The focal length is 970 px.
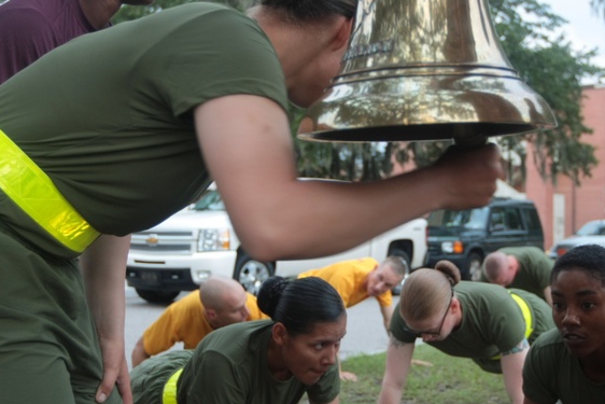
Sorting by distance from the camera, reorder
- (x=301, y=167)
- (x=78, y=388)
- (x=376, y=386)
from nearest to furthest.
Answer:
(x=78, y=388), (x=376, y=386), (x=301, y=167)

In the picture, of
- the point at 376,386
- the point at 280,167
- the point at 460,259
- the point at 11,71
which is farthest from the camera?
the point at 460,259

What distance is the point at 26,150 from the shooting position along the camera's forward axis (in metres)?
1.75

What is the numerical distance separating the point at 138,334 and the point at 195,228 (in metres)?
3.33

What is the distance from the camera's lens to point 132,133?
168 centimetres

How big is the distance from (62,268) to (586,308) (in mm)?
1772

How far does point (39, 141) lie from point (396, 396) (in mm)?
3560

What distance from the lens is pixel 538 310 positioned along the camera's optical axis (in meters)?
5.44

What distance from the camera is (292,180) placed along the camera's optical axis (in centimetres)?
149

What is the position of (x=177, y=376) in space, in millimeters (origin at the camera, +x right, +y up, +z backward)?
(-499, -696, -3888)

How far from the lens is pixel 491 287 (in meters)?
5.00

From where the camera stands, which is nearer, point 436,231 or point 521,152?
point 436,231

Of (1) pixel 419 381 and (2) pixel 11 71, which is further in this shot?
(1) pixel 419 381

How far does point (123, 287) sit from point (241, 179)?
43.1 inches

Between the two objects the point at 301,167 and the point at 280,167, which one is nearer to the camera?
the point at 280,167

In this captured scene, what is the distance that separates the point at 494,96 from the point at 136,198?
70 centimetres

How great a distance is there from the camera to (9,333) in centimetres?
171

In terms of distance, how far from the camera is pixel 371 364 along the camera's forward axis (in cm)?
785

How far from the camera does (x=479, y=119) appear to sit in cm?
133

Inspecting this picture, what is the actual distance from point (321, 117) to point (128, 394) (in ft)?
4.34

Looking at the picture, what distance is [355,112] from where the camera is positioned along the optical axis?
1.39 m

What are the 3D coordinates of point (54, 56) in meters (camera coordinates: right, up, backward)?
(-0.45, 0.26, -1.81)

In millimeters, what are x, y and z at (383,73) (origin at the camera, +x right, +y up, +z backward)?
(121, 189, -1444)
